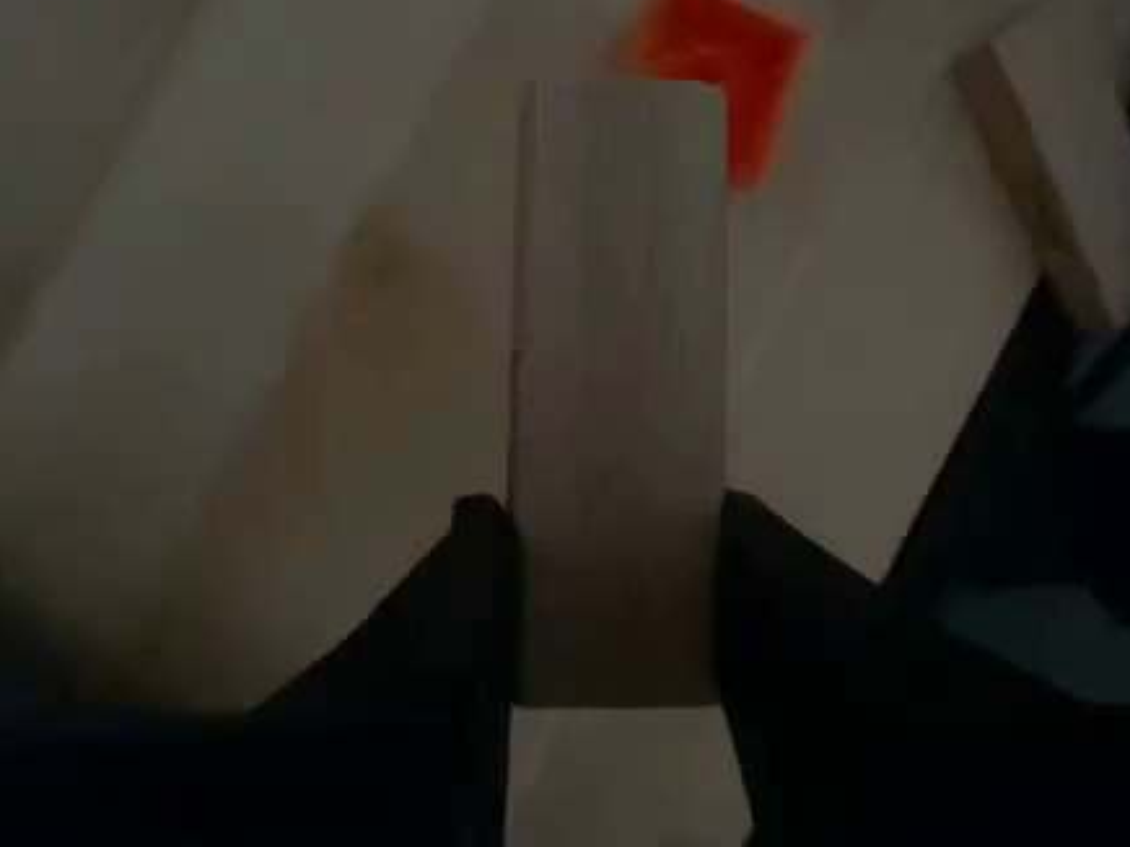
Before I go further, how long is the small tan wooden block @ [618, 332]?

~7.4 centimeters

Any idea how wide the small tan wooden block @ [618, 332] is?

~2.5 centimeters

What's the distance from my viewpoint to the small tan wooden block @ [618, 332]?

~10.0 centimeters

